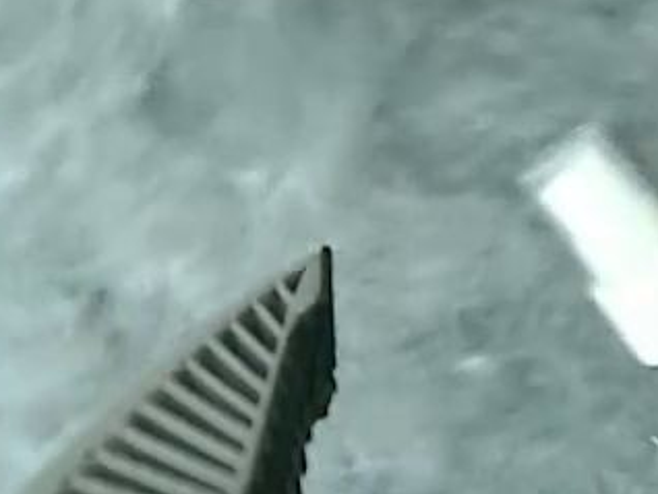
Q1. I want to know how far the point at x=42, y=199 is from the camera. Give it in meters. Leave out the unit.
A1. 0.189

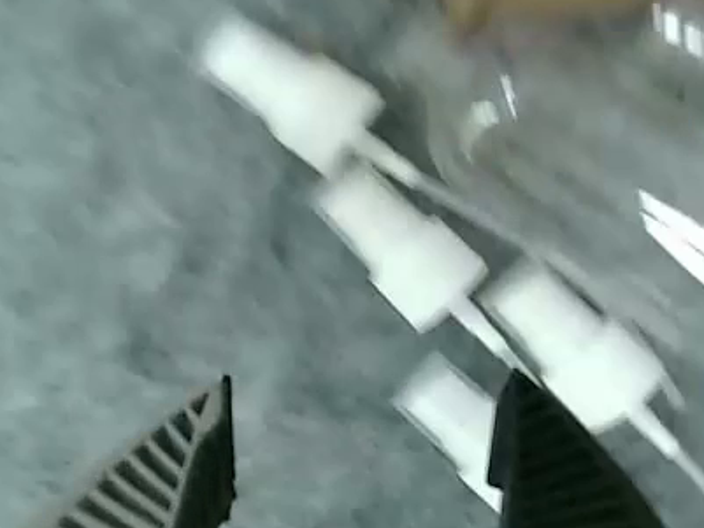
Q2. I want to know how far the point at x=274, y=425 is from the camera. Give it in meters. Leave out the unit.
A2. 0.199

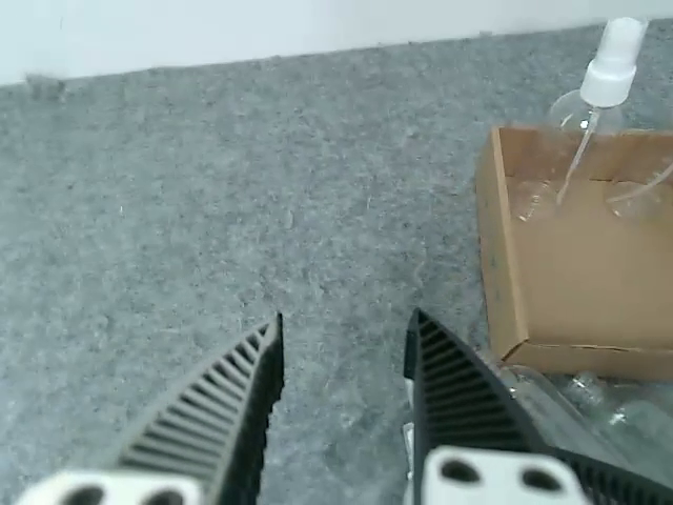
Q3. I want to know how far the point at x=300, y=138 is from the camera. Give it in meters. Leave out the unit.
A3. 0.386

